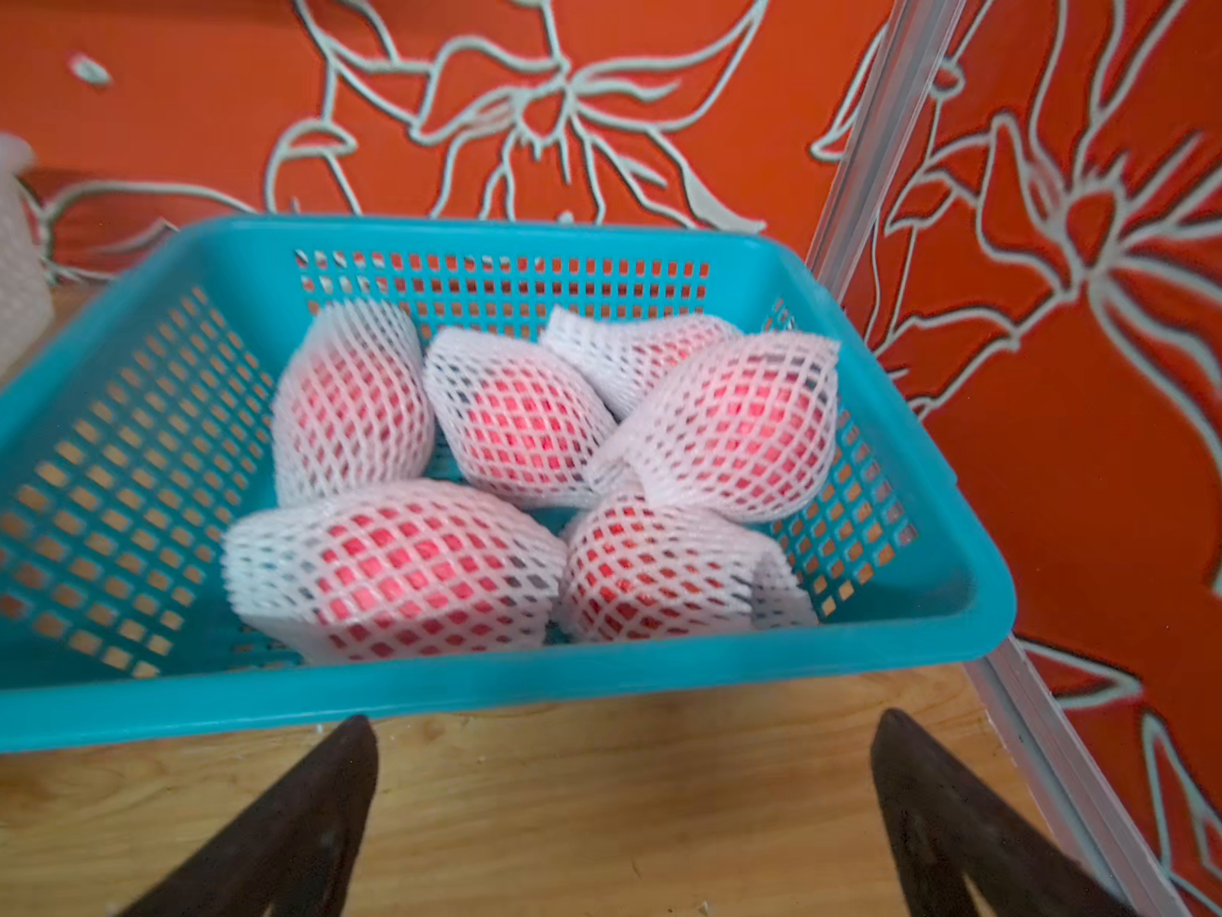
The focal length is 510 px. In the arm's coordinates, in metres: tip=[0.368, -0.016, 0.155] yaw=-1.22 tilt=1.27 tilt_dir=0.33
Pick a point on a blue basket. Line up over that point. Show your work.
Blue basket: pixel (80, 638)
Going straight down, the gripper lands at: (593, 883)
Offset right in the image ≈ -0.195 m
Offset up in the image ≈ 0.055 m
Image right, in the arm's axes = (cos(yaw), sin(yaw)) = (cos(-1.22), sin(-1.22)) = (0.344, -0.939)
Image up, in the arm's axes = (-sin(yaw), cos(yaw)) = (0.939, 0.344)
Move = offset right × image right + offset up × image up = -0.195 × (0.344, -0.939) + 0.055 × (0.939, 0.344) = (-0.015, 0.202) m
Target = tip + move = (0.368, -0.016) + (-0.015, 0.202) = (0.353, 0.186) m
Length of the move = √((-0.015)² + 0.202²) = 0.203 m
Lined up already (within 0.02 m)? 0.203 ≥ 0.02, so no
